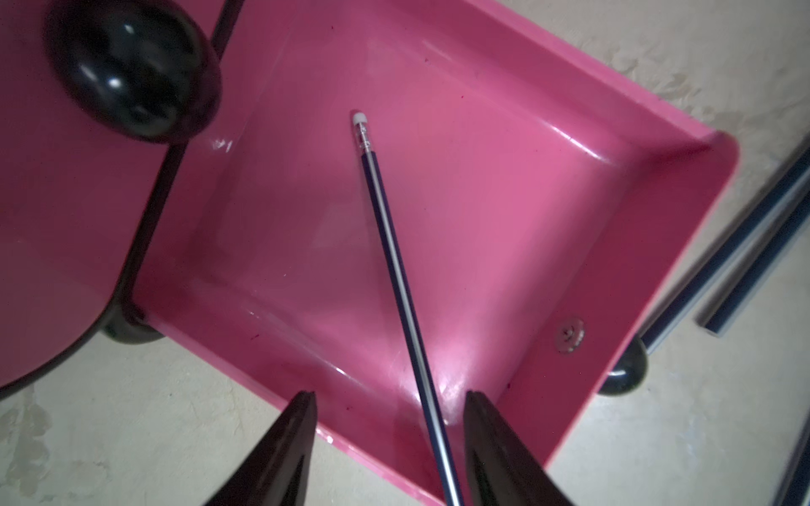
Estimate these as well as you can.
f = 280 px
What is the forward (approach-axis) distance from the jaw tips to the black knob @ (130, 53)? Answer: approximately 0.6 cm
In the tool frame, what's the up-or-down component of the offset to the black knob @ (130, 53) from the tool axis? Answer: 9.5 cm up
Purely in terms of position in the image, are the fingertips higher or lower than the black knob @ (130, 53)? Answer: lower
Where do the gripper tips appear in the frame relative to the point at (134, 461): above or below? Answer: above
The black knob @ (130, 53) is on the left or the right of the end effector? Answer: left
